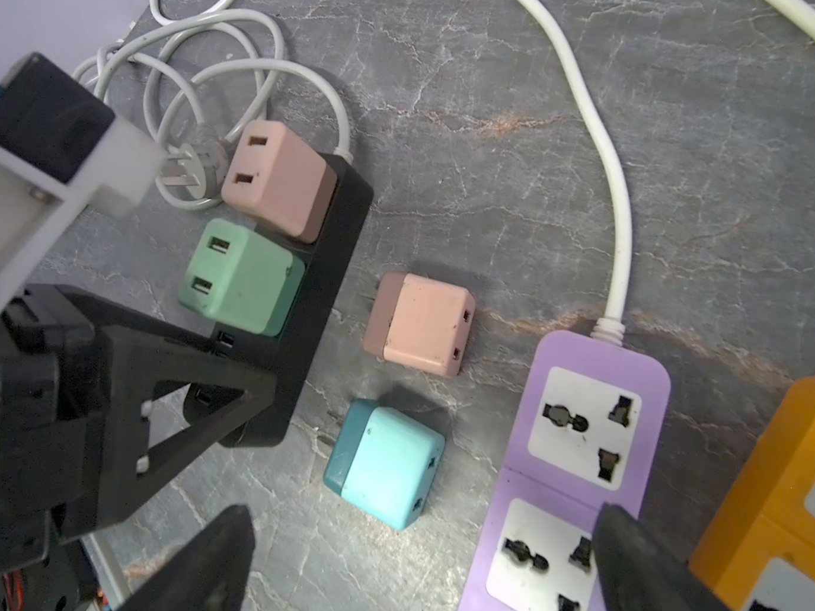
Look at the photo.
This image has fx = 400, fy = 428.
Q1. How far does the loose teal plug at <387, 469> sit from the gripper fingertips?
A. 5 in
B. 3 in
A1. B

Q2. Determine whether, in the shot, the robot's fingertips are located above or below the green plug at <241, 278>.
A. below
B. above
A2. A

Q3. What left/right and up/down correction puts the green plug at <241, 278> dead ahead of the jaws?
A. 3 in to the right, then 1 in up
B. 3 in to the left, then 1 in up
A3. B

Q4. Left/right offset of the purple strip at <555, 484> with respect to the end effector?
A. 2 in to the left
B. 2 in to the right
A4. B

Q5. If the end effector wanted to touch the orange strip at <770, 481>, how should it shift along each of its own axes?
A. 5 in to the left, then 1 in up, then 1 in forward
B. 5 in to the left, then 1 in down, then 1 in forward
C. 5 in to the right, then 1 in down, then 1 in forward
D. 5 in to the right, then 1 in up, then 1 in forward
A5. C

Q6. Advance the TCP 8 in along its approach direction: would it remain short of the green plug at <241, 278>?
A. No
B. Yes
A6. A

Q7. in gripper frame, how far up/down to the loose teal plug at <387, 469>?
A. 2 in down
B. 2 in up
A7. A

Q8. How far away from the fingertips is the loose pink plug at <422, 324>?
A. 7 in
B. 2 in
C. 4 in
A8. C

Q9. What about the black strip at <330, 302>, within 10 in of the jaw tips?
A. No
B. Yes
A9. B

